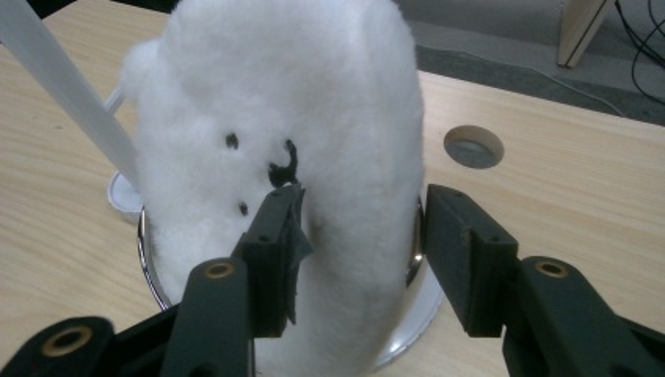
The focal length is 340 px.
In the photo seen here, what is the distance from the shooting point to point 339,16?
3.53 inches

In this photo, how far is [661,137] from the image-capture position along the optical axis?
28.7 cm

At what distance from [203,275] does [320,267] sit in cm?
3.6

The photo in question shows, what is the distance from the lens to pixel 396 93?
94 millimetres

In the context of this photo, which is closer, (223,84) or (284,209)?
(284,209)

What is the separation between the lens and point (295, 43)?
0.097 metres

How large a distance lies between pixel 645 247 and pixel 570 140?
10.0 centimetres

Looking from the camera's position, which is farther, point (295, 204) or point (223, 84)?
point (223, 84)

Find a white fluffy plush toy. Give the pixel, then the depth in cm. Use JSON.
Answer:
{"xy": [314, 95], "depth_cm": 9.8}

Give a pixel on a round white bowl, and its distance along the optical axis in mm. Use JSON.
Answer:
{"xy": [411, 333], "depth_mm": 192}

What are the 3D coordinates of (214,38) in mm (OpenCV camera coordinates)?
(-39, -50, 113)

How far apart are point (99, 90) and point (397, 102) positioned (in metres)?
0.375

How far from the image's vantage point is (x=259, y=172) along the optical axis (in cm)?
12.1

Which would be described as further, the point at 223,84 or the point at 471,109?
the point at 471,109

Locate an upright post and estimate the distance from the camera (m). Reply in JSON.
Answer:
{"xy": [63, 87], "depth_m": 0.181}

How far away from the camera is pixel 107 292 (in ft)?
0.742

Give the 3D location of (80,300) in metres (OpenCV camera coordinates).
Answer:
(-0.166, 0.074, 0.224)

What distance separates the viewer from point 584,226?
24.0 centimetres

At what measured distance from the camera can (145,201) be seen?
0.153 metres

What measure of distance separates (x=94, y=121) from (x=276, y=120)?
0.508 feet
